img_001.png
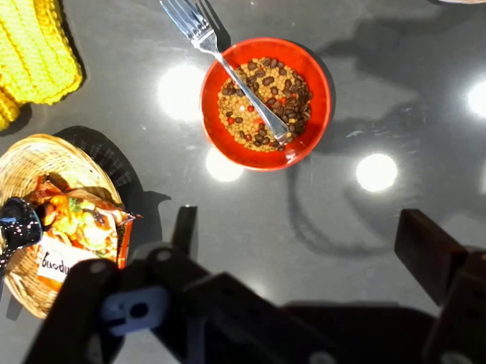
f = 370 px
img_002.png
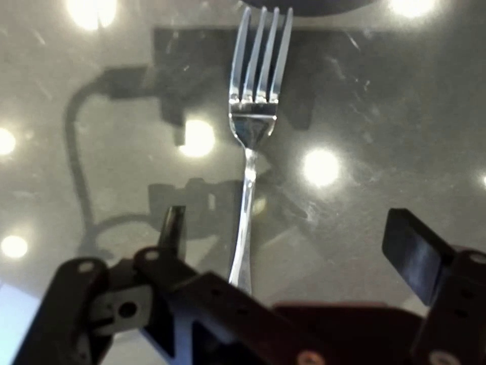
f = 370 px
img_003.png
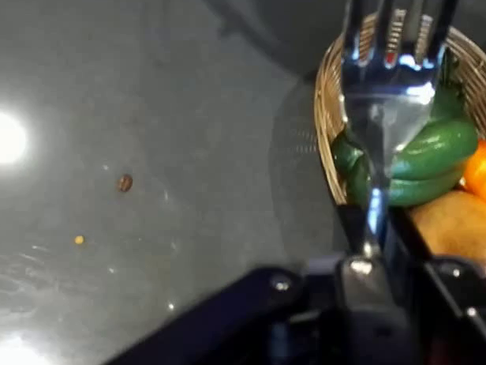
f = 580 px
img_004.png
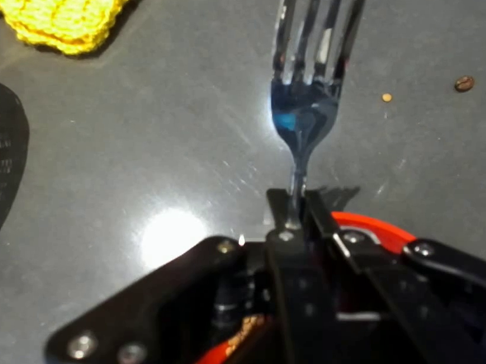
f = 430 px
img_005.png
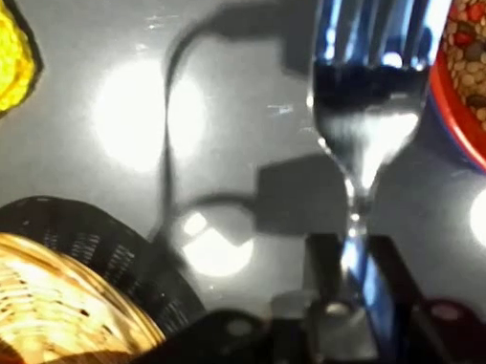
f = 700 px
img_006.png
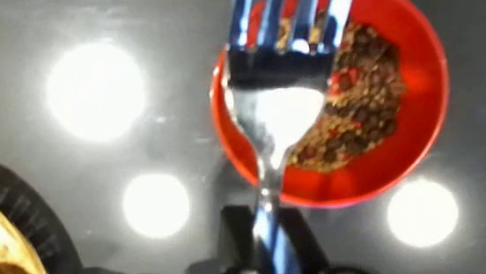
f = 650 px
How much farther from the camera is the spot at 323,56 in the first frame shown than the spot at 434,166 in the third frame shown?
6.1 cm
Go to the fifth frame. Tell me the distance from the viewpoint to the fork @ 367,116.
about 15.5 cm
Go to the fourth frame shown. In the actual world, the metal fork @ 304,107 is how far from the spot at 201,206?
about 13.2 cm
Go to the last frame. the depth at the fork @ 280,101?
about 15.9 cm
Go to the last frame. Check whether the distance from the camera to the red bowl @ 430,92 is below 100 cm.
yes
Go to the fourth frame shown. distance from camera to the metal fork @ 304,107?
about 15.0 cm
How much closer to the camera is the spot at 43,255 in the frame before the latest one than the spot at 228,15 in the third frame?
21.1 cm
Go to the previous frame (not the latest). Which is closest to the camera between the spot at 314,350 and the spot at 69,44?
the spot at 314,350
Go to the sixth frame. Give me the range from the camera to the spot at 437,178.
about 46.8 cm
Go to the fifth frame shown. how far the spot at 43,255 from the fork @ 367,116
about 15.1 cm
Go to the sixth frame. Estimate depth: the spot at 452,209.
about 47.2 cm
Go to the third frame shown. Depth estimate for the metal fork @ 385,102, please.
about 15.0 cm
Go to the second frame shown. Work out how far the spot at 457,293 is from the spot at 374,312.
about 2.0 cm
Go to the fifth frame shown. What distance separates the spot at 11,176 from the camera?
about 32.9 cm
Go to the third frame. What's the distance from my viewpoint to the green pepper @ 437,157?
about 37.0 cm
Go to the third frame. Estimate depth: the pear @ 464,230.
about 36.3 cm
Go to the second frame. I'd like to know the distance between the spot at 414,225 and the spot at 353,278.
about 13.0 cm
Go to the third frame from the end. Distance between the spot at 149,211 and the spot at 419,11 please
about 22.9 cm
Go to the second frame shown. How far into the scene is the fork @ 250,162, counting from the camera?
about 21.1 cm
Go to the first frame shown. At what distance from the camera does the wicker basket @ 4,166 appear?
about 41.3 cm
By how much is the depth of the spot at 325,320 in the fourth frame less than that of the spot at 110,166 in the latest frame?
36.5 cm
